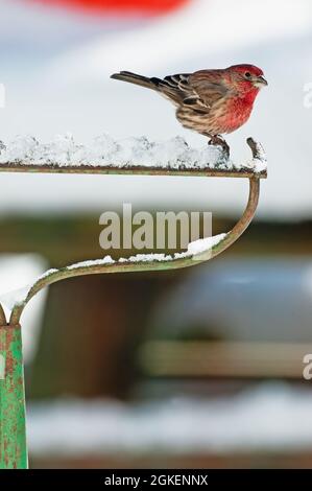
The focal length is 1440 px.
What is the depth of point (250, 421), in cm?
145.1
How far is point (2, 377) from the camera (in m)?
0.775
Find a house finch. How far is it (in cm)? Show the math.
Location: (208, 97)
Edges: (112, 77), (253, 101)
Apparent size = sqrt((253 - 112)**2 + (101 - 77)**2) = 143 px
Actual size ~ 12.3 cm
Distance = focal length * actual size / apparent size = 1440 * 12.3 / 143 = 123.9 cm
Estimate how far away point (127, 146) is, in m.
0.804
